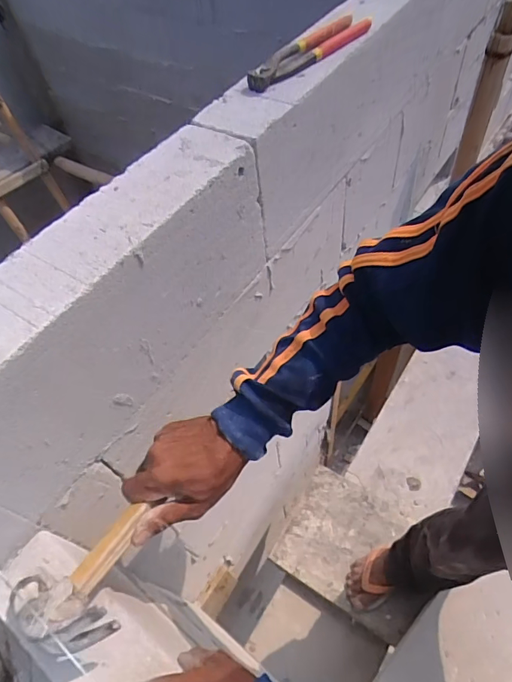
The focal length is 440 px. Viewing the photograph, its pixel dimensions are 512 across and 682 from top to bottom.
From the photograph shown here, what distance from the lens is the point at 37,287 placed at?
38.4 centimetres

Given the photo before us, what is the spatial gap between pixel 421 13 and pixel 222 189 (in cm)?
58.8

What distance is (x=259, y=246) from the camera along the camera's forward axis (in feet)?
2.026

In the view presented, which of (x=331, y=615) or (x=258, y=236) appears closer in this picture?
(x=258, y=236)

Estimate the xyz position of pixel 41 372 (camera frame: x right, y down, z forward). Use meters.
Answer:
(-0.186, 0.027, 0.386)

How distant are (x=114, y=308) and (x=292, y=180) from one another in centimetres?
34.6

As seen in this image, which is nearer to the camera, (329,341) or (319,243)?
(329,341)

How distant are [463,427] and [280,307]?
1.061 m

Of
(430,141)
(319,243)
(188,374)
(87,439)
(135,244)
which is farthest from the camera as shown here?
(430,141)

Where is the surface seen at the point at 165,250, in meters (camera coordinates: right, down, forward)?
(-0.091, -0.092, 0.443)

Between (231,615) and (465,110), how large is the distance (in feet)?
7.080

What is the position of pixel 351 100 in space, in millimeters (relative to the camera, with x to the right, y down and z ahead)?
(149, -377, 677)

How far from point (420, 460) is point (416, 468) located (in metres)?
0.033

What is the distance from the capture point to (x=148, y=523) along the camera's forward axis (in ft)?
1.370

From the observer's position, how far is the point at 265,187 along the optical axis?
0.561m

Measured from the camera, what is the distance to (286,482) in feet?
6.154

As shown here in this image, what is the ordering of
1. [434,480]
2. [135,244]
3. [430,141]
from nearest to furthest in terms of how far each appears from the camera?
[135,244] < [430,141] < [434,480]

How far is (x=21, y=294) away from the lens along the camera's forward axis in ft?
1.255

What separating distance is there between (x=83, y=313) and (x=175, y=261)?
11.9 cm

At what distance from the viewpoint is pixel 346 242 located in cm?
95.4

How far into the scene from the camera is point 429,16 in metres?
0.790

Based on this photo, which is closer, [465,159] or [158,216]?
[158,216]

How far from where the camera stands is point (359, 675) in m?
1.136
